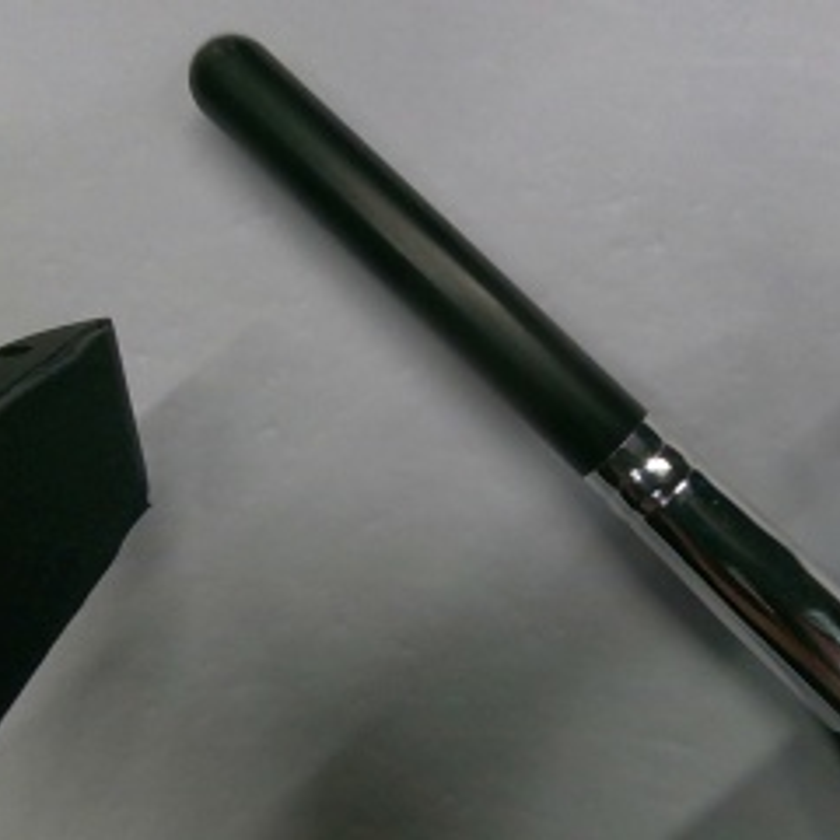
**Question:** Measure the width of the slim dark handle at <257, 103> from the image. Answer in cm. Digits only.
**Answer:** 1.1

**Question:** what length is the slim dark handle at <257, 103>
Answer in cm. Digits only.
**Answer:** 7.4

